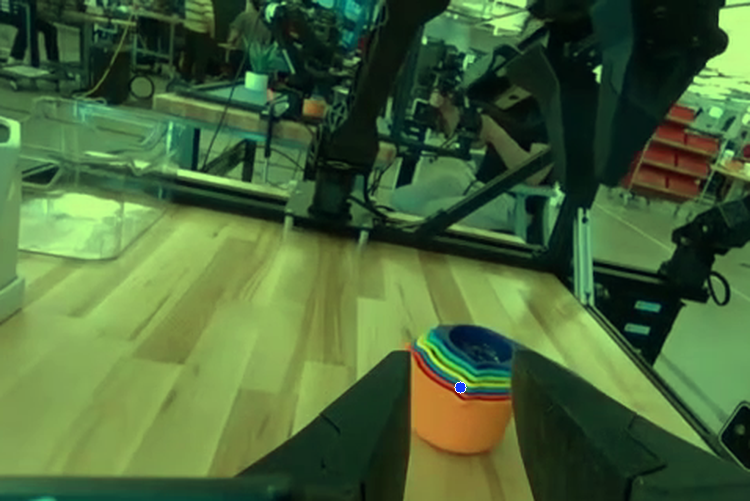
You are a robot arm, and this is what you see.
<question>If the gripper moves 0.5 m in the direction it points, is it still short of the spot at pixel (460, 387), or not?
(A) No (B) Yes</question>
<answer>(A)</answer>
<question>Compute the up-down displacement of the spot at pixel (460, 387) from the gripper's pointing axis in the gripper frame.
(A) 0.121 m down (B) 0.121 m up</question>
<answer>(A)</answer>
